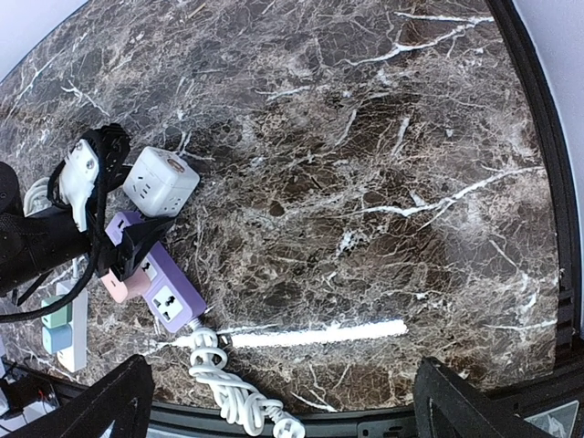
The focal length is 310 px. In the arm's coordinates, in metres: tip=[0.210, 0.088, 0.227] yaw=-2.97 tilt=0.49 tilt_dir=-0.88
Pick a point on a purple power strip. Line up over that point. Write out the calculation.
Purple power strip: pixel (175, 301)
Spot straight below the gripper: (342, 266)
Gap right in the image ≈ -0.179 m
Gap up in the image ≈ -0.043 m
Image right, in the arm's axes = (cos(yaw), sin(yaw)) = (cos(-2.97), sin(-2.97)) = (-0.985, -0.171)
Image up, in the arm's axes = (-sin(yaw), cos(yaw)) = (0.171, -0.985)
Move = gap right · image right + gap up · image up = -0.179 · (-0.985, -0.171) + (-0.043) · (0.171, -0.985) = (0.169, 0.073) m
New position = tip + move = (0.210, 0.088) + (0.169, 0.073) = (0.379, 0.161) m
Length of the move = √(0.169² + 0.073²) = 0.184 m
Lined up to begin with (within 0.02 m)? 0.184 ≥ 0.02, so no
